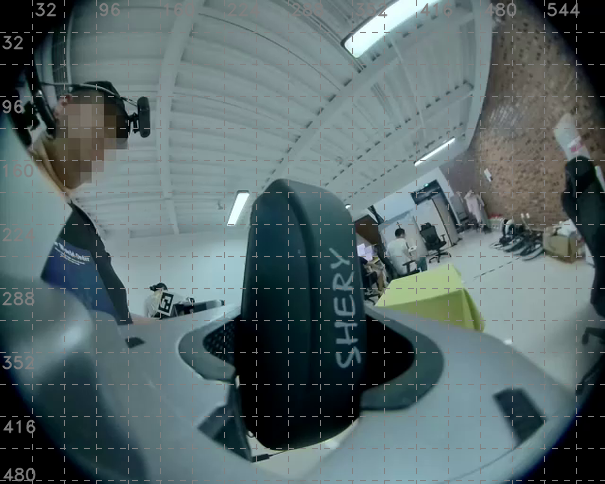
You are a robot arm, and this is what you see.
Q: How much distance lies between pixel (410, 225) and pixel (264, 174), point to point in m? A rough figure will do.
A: 5.2 metres
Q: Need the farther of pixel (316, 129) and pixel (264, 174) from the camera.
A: pixel (264, 174)
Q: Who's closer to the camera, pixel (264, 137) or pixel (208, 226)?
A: pixel (264, 137)
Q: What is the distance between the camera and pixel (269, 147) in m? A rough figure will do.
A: 1.9 metres
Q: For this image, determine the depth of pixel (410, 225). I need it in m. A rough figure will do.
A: 4.5 metres
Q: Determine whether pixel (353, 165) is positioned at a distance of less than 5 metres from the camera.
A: yes
